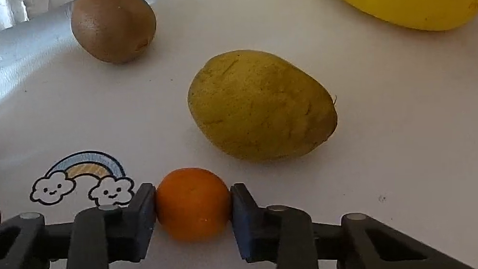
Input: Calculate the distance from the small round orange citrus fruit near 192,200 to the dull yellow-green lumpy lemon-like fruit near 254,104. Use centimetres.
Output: approx 5.0 cm
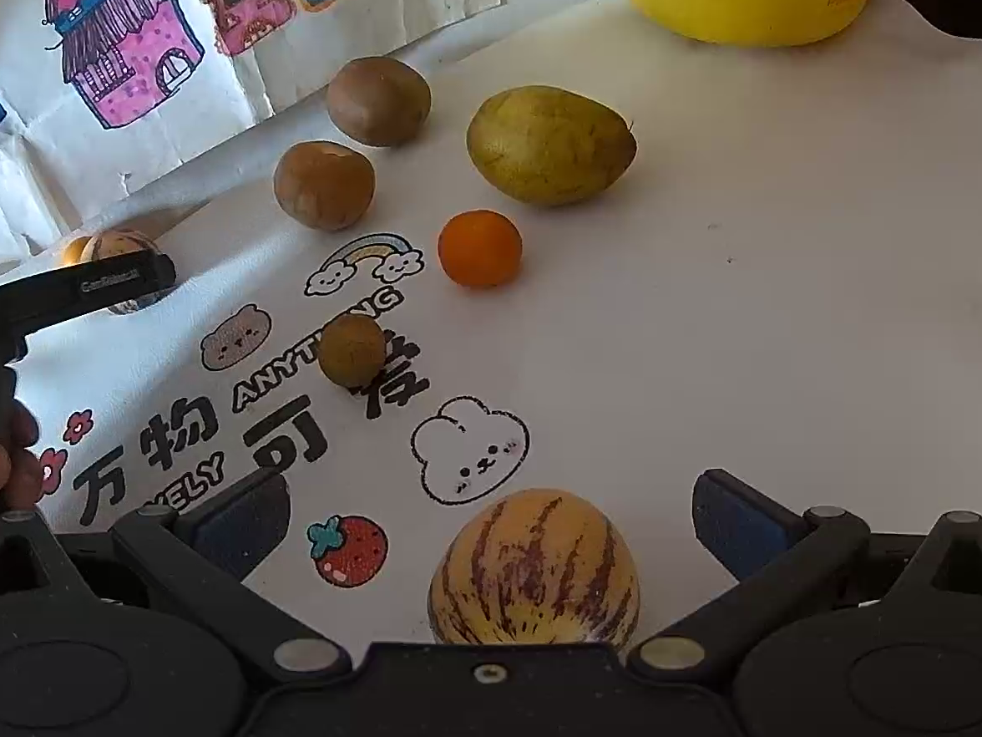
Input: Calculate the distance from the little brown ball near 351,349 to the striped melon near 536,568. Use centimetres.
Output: approx 12.4 cm
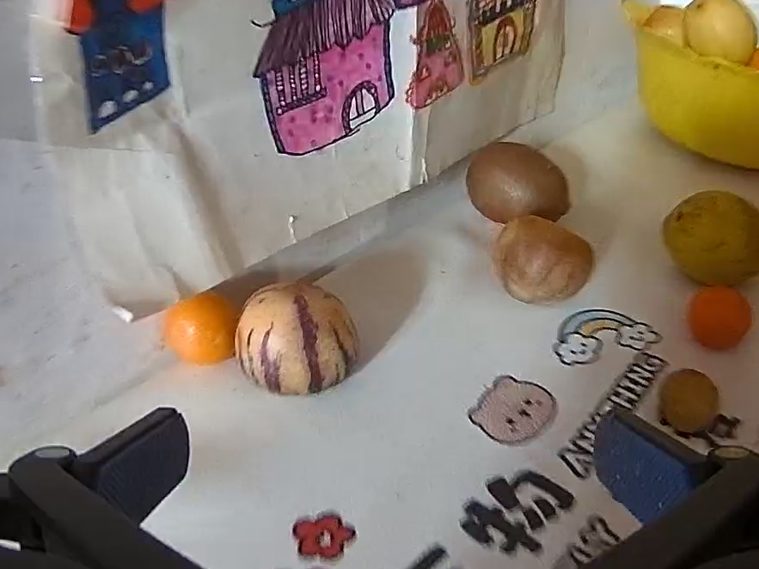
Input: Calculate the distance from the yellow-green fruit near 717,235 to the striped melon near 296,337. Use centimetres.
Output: approx 22.5 cm
